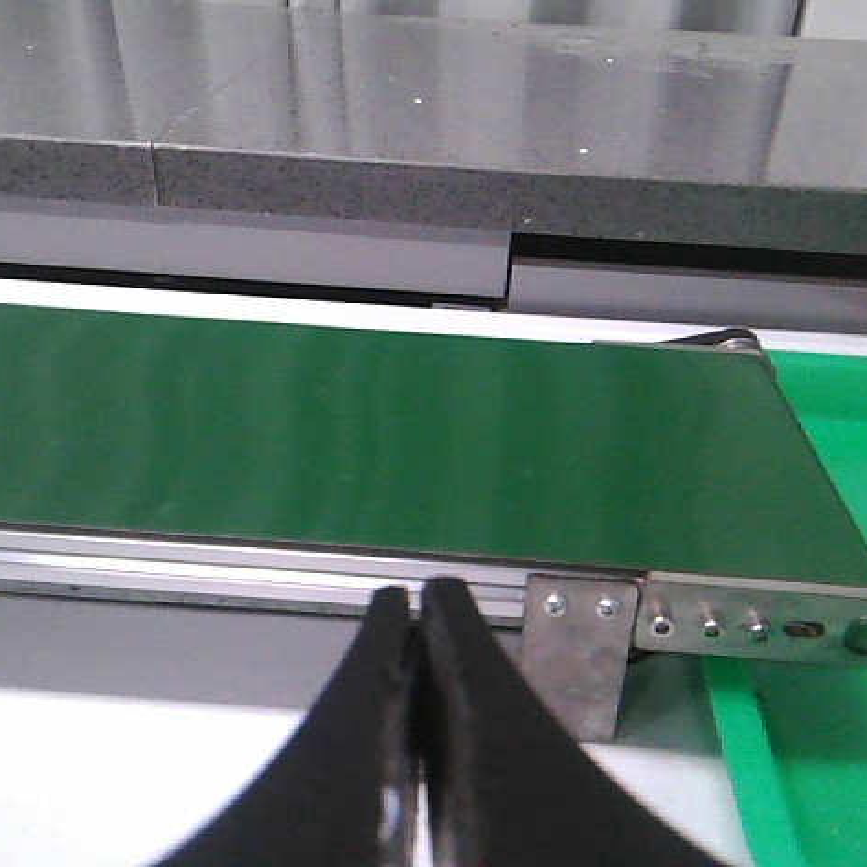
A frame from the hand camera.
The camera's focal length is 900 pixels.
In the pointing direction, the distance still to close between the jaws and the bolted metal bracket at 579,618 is 138 millimeters.
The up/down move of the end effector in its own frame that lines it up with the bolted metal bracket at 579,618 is 86 millimeters down.
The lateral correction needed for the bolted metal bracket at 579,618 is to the right.
